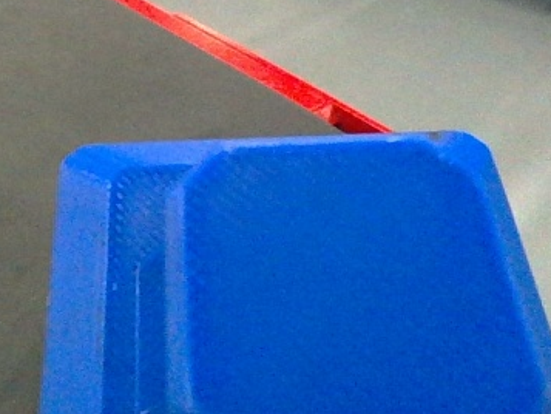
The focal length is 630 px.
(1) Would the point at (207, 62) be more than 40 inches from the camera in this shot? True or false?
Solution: false
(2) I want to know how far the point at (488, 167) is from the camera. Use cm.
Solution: I'd estimate 7.2 centimeters.
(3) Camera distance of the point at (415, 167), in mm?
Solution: I'd say 69 millimeters.
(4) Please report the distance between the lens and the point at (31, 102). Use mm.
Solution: Estimated at 532 millimeters.
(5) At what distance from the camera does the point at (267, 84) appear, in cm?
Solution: Around 58.1 centimeters.
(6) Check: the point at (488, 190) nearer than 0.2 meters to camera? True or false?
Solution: true
